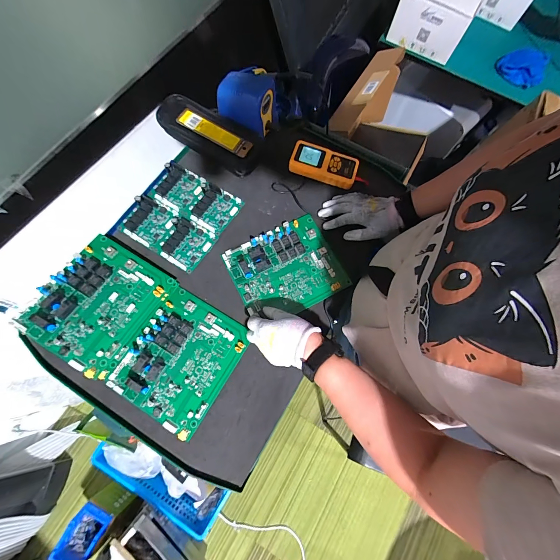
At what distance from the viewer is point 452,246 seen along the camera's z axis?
25.3cm

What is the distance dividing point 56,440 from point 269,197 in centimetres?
125.2

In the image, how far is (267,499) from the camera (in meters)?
1.154

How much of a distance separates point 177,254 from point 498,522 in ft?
1.781

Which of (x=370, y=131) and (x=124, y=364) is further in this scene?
(x=370, y=131)

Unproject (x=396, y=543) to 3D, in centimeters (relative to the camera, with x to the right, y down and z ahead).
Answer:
(47.0, 106.3, 112.3)

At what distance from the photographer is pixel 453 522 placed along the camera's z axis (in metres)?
0.258

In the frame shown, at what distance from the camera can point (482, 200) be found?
0.241 metres

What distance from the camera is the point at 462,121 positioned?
41.59 inches

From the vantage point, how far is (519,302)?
0.626ft

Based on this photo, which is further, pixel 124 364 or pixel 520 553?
pixel 124 364

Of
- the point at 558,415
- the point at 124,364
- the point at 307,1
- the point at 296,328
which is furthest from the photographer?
the point at 307,1

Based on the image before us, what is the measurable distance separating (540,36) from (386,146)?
51.2 cm

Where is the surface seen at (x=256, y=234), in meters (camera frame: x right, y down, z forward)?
(-0.048, -0.094, 0.568)

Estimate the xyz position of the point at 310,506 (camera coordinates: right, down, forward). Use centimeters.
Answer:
(12.9, 94.6, 116.2)

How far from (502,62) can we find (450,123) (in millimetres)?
254

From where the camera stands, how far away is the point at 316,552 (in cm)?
110.8

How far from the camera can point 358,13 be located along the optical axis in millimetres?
1009

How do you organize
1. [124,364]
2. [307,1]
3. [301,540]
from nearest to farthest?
[124,364] → [307,1] → [301,540]

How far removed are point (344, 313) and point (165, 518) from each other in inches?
38.22

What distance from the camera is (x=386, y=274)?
403 millimetres

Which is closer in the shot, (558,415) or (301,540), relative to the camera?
(558,415)

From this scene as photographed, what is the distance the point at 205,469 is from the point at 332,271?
1.288 ft
